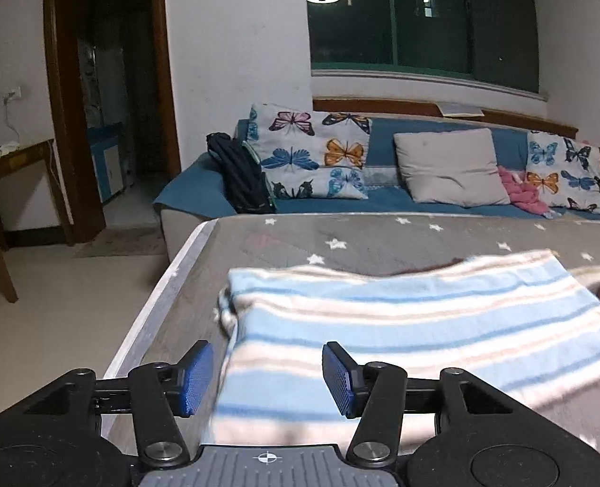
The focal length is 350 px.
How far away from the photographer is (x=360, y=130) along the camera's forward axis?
1716 mm

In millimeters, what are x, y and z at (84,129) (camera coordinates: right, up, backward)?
(-1511, 843, -2093)

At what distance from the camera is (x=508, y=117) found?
6.546ft

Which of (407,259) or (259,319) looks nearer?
(259,319)

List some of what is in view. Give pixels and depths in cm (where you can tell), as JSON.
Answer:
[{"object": "doorway", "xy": [112, 95], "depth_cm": 310.5}, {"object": "striped garment", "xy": [411, 326], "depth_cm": 27.9}, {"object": "dark window", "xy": [420, 15]}, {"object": "blue sofa", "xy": [368, 205]}, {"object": "grey cushion", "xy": [449, 169], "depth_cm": 170.0}]

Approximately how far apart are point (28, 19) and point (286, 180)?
7.120 ft

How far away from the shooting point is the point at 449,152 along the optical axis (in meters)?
1.706

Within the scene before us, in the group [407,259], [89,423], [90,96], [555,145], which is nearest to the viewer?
[89,423]

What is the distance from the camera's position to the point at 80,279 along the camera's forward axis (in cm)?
167.9

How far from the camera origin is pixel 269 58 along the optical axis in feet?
5.847

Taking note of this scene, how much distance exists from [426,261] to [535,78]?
10.183ft

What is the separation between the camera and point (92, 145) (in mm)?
2470

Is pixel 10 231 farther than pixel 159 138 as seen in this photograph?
No

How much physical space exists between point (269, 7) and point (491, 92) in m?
1.794

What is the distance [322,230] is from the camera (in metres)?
0.500

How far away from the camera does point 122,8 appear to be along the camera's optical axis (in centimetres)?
263.8

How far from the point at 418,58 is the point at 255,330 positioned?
2776 mm

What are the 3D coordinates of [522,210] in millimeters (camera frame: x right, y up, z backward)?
(1167, 187, -1580)
